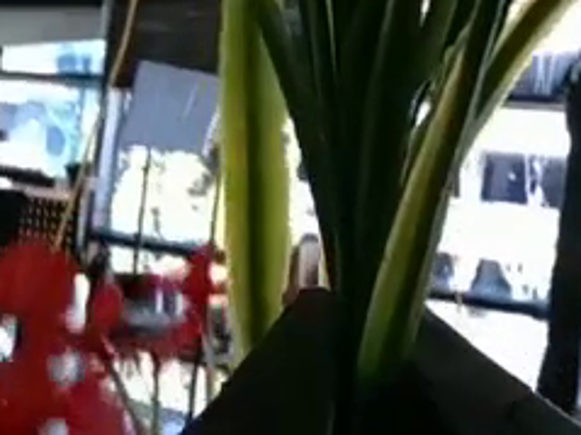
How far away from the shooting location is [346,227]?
0.098 meters

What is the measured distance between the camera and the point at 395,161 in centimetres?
9.6

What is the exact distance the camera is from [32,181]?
2.210 m

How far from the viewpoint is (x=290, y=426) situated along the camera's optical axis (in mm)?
67

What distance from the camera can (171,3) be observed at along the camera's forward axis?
3.889 m

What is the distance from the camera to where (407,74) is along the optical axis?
0.095 meters

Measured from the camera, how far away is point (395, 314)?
0.092m

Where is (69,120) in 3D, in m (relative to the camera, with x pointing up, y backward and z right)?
(0.510, -4.089, -1.156)

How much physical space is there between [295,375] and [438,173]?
30 mm

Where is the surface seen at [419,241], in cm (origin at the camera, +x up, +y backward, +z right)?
(-0.3, -9.2, 1.5)

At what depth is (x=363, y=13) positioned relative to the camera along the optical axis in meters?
0.094

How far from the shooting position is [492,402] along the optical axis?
7.2cm

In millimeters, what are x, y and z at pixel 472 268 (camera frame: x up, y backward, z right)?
(-204, -3189, 735)

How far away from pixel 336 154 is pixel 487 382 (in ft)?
0.113
